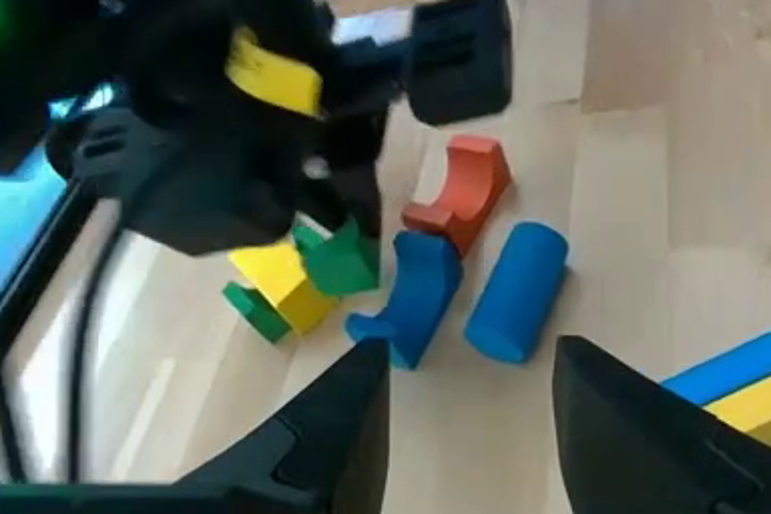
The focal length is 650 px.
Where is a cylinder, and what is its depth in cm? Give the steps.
Position in the image: (515, 304)
Endpoints: (491, 356), (552, 229)
Size in pixels = sqrt((552 - 491)**2 + (356 - 229)**2) = 141 px
Real size ~ 6.5 cm
Distance from the camera = focal length * real size / size in pixels = 650 * 6.5 / 141 = 30.0 cm
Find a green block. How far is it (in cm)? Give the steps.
Position in the image: (247, 300)
Endpoints: (228, 283), (282, 337)
Size in pixels = sqrt((282 - 228)**2 + (337 - 283)**2) = 76 px
Real size ~ 4.2 cm
Distance from the camera = focal length * real size / size in pixels = 650 * 4.2 / 76 = 35.9 cm
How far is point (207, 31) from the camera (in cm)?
19.2
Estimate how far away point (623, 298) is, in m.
0.295
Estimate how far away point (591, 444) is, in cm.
8.6
